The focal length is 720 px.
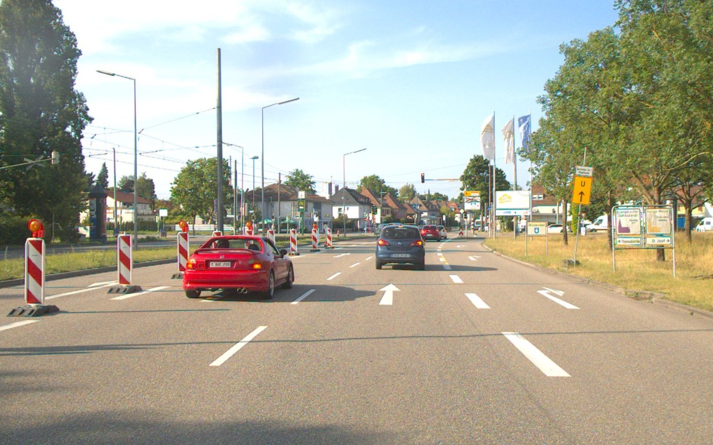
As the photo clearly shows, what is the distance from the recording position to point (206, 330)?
10.5 m

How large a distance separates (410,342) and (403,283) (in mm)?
9322

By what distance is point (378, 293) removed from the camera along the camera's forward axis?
16082mm

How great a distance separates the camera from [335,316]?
12130 millimetres

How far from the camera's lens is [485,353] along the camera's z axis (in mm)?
8622

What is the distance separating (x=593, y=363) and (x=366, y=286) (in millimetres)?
10122

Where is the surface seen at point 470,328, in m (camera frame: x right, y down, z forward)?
(1.72, 1.52, 10.83)

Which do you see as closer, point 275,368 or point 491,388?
point 491,388

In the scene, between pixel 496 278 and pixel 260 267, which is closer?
pixel 260 267

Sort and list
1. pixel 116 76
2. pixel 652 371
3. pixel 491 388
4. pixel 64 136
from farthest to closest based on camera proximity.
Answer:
pixel 64 136, pixel 116 76, pixel 652 371, pixel 491 388

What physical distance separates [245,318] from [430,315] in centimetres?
310

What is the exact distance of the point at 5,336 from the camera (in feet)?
32.5

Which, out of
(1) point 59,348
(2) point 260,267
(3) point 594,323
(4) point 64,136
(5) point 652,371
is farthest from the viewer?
(4) point 64,136

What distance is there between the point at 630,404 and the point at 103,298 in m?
11.4

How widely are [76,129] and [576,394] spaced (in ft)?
245

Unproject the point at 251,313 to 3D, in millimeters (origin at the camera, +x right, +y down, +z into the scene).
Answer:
(-1783, 1477, 12395)

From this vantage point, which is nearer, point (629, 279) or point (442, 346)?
point (442, 346)

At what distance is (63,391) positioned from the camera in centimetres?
668

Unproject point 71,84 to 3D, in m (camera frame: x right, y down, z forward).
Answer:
(-27.08, -12.52, 70.20)

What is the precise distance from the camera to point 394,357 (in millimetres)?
8404

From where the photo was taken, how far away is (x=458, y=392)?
6667 mm

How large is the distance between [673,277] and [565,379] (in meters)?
14.3

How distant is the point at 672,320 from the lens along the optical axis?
1192cm
